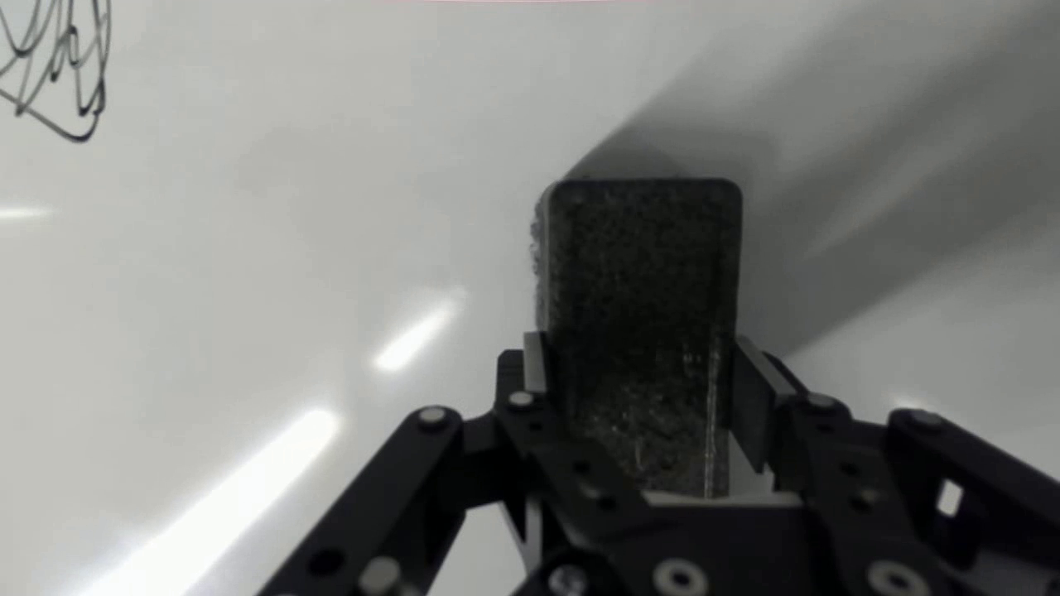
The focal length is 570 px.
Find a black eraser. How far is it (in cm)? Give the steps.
Pixel: (645, 273)
Edge pixels: (545, 338), (733, 338)
Size in pixels = 733 − 545 = 188 px
Real size ≈ 4.9 cm
Distance = focal length × real size / size in pixels = 570 × 4.9 / 188 = 14.9 cm
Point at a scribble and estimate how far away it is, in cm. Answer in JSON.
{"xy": [57, 67], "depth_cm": 18.7}
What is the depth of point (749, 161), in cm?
16.8
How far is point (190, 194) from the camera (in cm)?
19.1
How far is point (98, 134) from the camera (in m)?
0.19
